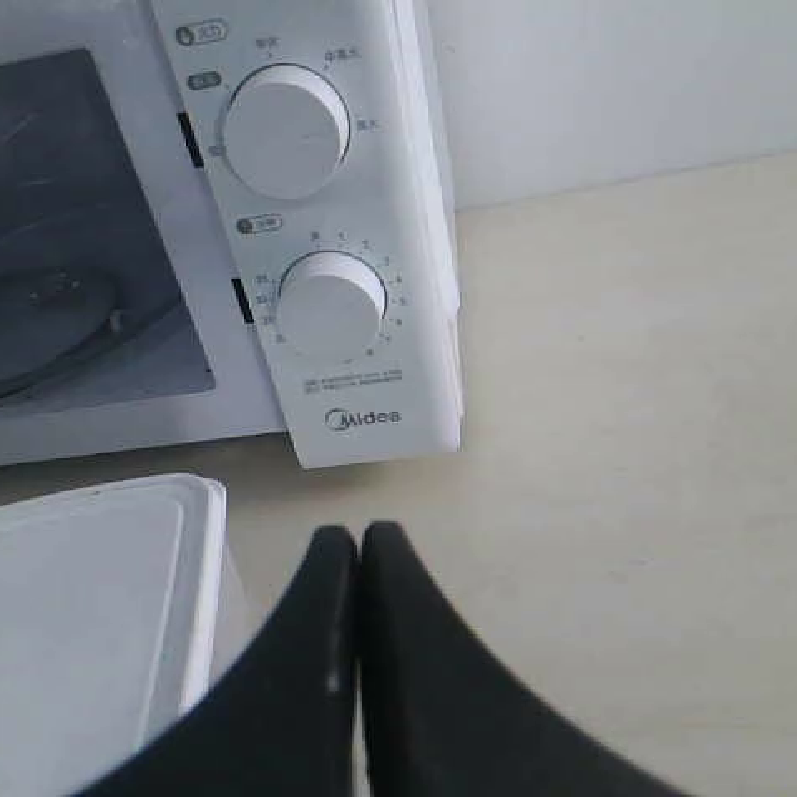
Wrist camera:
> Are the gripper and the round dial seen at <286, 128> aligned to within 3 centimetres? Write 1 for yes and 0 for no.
0
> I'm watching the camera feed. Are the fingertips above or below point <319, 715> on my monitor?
above
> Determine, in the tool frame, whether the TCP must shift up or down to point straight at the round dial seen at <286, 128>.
up
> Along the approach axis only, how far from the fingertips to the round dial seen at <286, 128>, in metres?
0.205
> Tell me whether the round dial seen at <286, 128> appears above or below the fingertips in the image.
above
